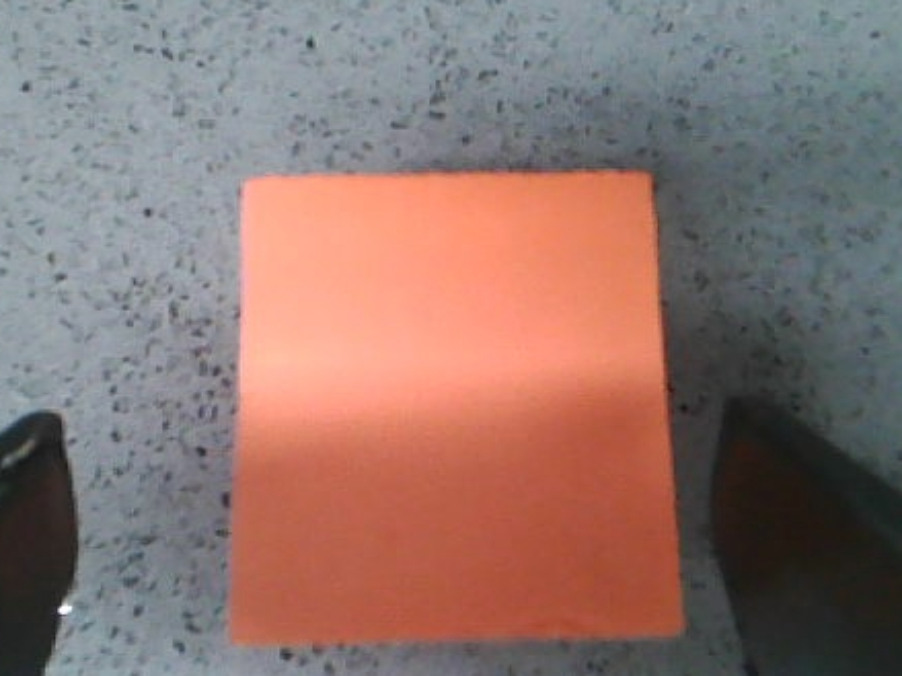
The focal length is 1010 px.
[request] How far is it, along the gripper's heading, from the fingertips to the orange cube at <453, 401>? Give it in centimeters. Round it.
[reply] about 2 centimeters
